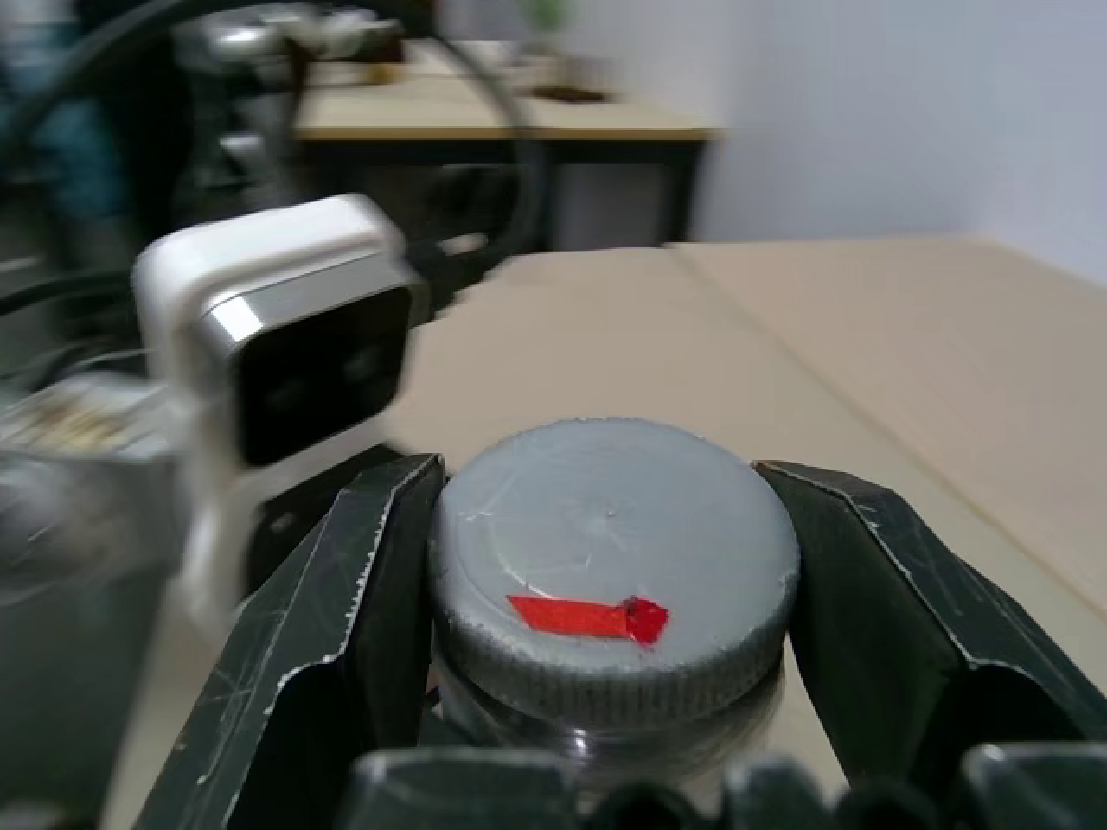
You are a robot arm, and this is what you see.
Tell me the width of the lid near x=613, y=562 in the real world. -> About 0.043 m.
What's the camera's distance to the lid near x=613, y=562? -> About 0.080 m.
